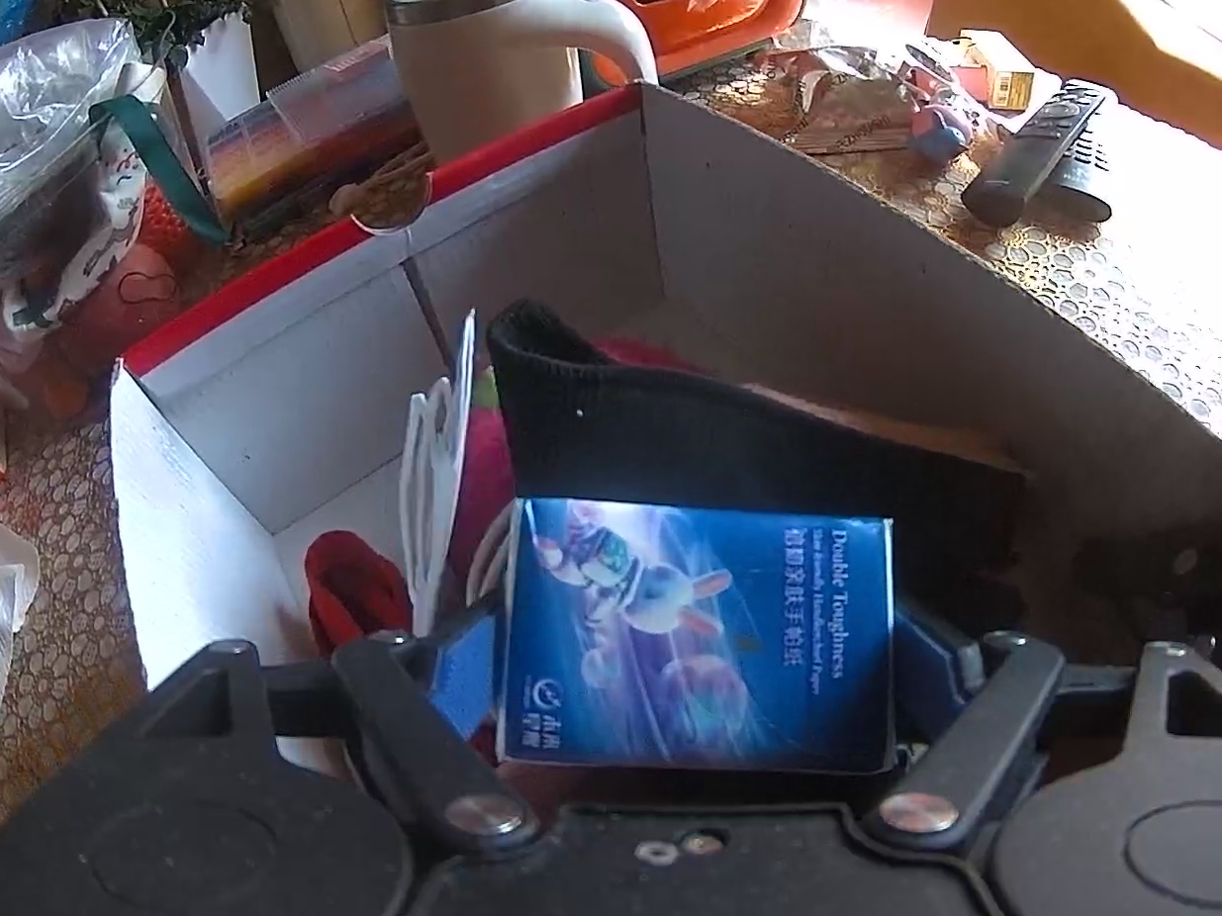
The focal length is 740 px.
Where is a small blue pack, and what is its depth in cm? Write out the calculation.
Position in the image: (667, 636)
Endpoints: (506, 628), (891, 650)
Size in pixels = √((891 - 506)² + (650 - 628)²) = 386 px
Real size ≈ 6.9 cm
Depth = focal length × real size / size in pixels = 740 × 6.9 / 386 = 13.2 cm
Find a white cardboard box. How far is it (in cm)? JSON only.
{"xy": [639, 212], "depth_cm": 27.6}
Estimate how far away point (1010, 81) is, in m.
0.405
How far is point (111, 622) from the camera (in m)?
0.233
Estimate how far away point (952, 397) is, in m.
0.196
